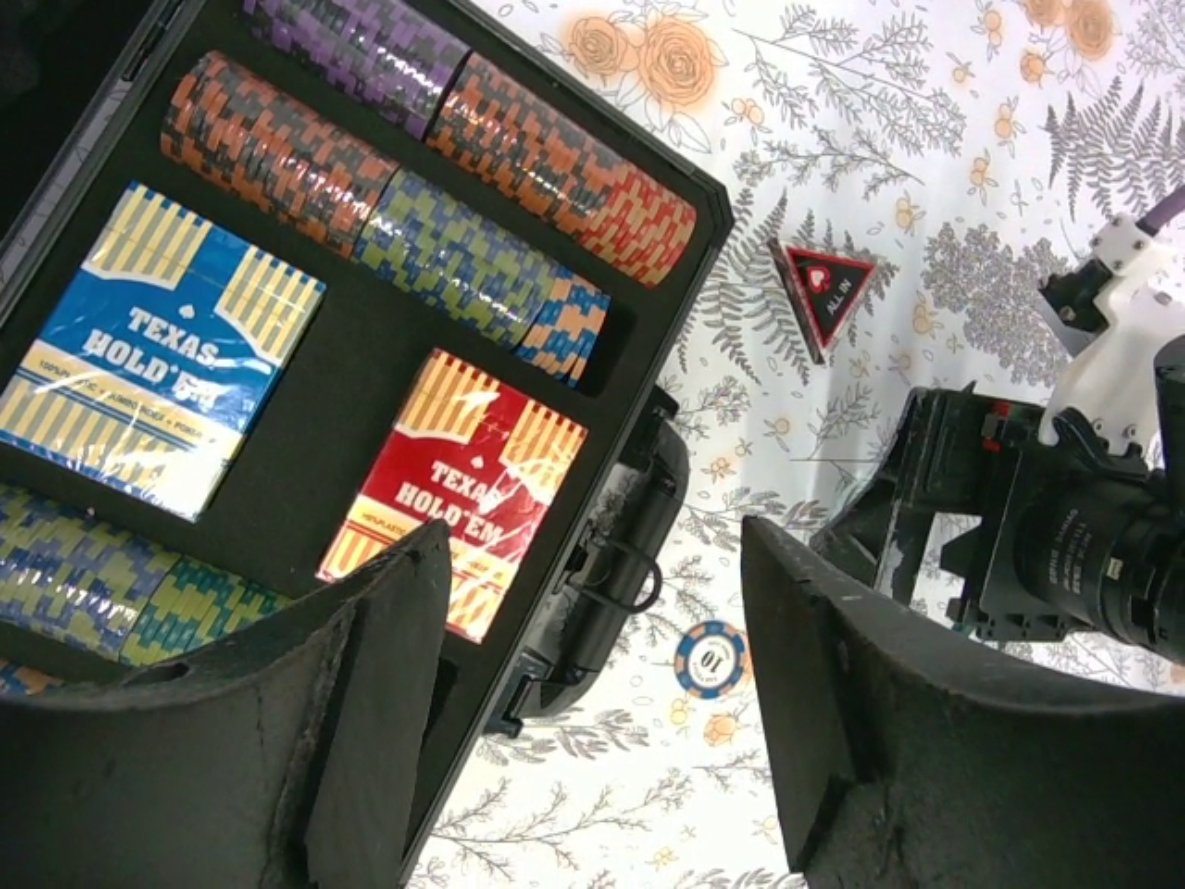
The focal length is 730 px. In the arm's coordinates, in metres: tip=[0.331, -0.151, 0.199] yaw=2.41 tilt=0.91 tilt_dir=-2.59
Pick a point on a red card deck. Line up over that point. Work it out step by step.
Red card deck: at (474, 454)
Spot straight below the gripper: (478, 497)
Error right in the picture ≈ -0.002 m
Error up in the picture ≈ 0.016 m
Picture right, in the arm's axes = (cos(yaw), sin(yaw)) = (cos(2.41), sin(2.41)) = (-0.744, 0.668)
Picture up, in the arm's axes = (-sin(yaw), cos(yaw)) = (-0.668, -0.744)
Move = error right * picture right + error up * picture up = -0.002 * (-0.744, 0.668) + 0.016 * (-0.668, -0.744) = (-0.009, -0.013) m
New position = tip + move = (0.331, -0.151) + (-0.009, -0.013) = (0.322, -0.164) m
Distance to move = sqrt((-0.009)^2 + (-0.013)^2) = 0.016 m
Already lined up (within 0.02 m)? 0.016 < 0.02, so yes
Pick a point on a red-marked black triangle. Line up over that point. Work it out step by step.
Red-marked black triangle: at (824, 286)
Spot straight below the gripper: (478, 497)
Error right in the picture ≈ 0.190 m
Error up in the picture ≈ 0.101 m
Picture right, in the arm's axes = (cos(yaw), sin(yaw)) = (cos(2.41), sin(2.41)) = (-0.744, 0.668)
Picture up, in the arm's axes = (-sin(yaw), cos(yaw)) = (-0.668, -0.744)
Move = error right * picture right + error up * picture up = 0.190 * (-0.744, 0.668) + 0.101 * (-0.668, -0.744) = (-0.209, 0.052) m
New position = tip + move = (0.331, -0.151) + (-0.209, 0.052) = (0.122, -0.099) m
Distance to move = sqrt((-0.209)^2 + 0.052^2) = 0.215 m
Already lined up (within 0.02 m)? 0.215 >= 0.02, so no
